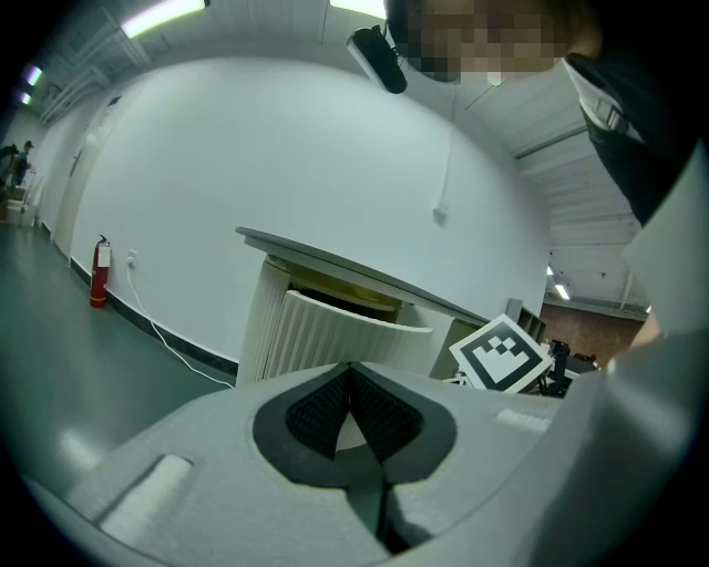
How far off is the spot at (x=390, y=244) from the spot at (x=450, y=286)? Report lengths in mm. Answer: 482
From where this photo was taken, how far away is the spot at (x=390, y=244)? Report lengths in mm. Answer: 869
Give an estimate of the distance between the spot at (x=215, y=292) and the spot at (x=348, y=137). Report lengths in mm. Answer: 1117
Depth order question: does the spot at (x=261, y=218) come after the spot at (x=450, y=286) going away from the camera? Answer: No
Measure the straight-line distance from the spot at (x=412, y=241) to the spot at (x=261, y=218). Report lengths in mm. Answer: 803
